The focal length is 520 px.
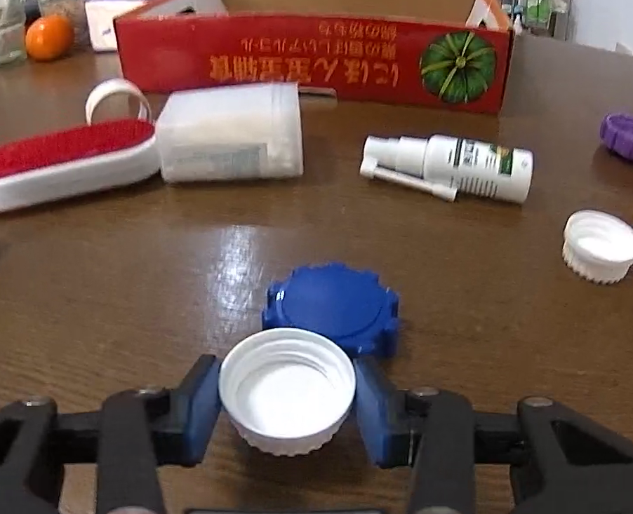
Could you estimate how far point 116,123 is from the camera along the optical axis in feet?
0.995

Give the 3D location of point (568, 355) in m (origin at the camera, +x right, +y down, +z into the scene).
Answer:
(0.104, 0.041, 0.195)

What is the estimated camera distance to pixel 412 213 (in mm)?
275

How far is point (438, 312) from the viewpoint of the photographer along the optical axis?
21.6cm

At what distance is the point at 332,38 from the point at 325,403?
0.309m

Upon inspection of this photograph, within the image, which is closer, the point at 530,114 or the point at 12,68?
the point at 530,114

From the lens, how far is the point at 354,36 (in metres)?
0.363

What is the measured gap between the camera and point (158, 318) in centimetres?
21.4

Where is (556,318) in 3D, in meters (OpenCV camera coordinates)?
(0.106, 0.027, 0.212)

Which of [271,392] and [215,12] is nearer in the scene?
[271,392]

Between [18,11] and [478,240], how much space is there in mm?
635

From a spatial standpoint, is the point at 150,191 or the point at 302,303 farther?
the point at 150,191

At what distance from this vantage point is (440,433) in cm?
8.2

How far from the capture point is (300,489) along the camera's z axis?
0.153m

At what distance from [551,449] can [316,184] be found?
24.1 centimetres

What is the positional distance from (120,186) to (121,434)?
0.792ft

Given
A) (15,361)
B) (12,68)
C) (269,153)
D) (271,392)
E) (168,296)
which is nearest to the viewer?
(271,392)

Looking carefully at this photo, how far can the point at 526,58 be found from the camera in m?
0.523

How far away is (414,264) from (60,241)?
184mm

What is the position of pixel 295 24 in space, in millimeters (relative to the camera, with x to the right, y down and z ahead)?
(-15, -174, 365)

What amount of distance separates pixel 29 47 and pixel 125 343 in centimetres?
52.3

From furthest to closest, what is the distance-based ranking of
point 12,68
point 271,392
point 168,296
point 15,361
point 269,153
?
point 12,68 → point 269,153 → point 168,296 → point 15,361 → point 271,392

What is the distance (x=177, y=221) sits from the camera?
27.0cm
